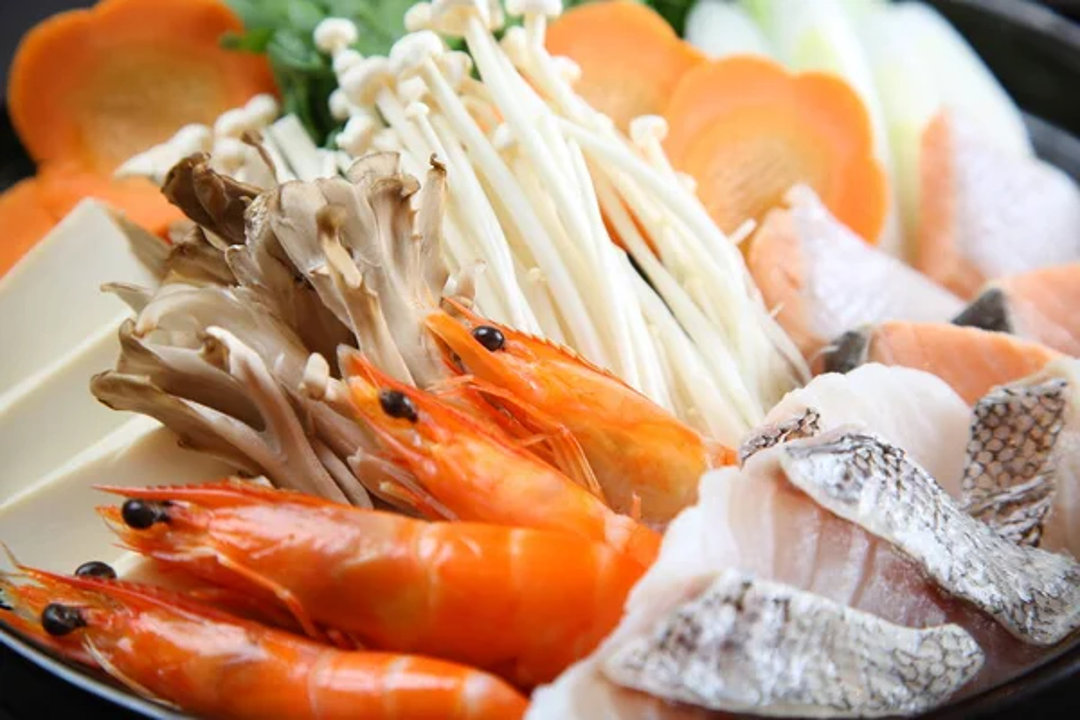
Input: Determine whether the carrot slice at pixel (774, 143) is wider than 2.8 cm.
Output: Yep.
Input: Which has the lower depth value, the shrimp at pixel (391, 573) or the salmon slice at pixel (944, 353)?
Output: The shrimp is the nearer one.
